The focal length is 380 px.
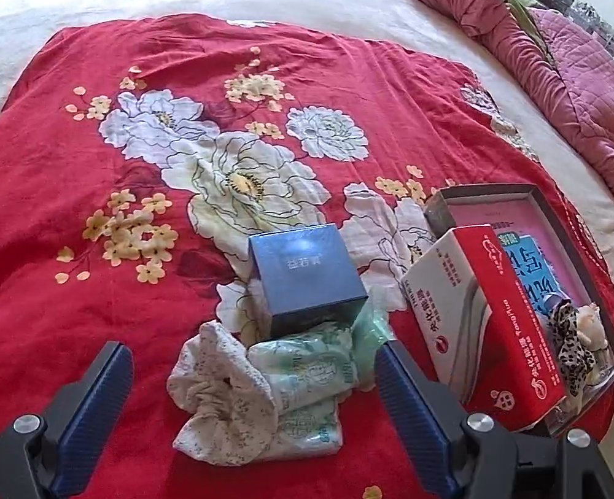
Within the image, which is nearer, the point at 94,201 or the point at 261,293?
the point at 261,293

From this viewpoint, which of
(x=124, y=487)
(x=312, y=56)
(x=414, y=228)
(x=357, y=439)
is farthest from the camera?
(x=312, y=56)

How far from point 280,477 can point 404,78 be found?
24.05 inches

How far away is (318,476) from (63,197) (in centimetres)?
33.5

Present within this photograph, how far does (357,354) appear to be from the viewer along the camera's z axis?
0.28 meters

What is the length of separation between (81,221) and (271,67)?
1.179ft

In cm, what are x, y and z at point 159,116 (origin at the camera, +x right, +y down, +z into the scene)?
(-17.5, -16.2, 41.1)

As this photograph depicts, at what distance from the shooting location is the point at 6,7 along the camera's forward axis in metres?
0.50

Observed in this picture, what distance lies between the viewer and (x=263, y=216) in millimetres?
361

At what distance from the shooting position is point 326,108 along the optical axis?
0.49 metres

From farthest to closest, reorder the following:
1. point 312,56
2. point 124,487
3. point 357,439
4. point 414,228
point 312,56
point 414,228
point 357,439
point 124,487

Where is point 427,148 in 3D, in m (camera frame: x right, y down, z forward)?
(0.172, -0.140, 0.499)

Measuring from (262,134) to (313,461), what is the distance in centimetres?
34.7

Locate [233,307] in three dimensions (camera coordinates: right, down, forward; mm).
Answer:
(-61, 49, 312)

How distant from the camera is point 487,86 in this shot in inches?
28.42

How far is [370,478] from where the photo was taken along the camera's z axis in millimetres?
252

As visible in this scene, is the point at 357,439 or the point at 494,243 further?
the point at 494,243

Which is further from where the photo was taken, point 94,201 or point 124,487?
point 94,201

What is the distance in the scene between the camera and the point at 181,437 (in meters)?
0.21

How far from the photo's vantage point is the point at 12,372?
0.21 metres

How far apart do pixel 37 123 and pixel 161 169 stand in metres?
0.18

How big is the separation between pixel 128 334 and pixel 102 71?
14.74 inches

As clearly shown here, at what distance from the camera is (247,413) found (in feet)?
0.75
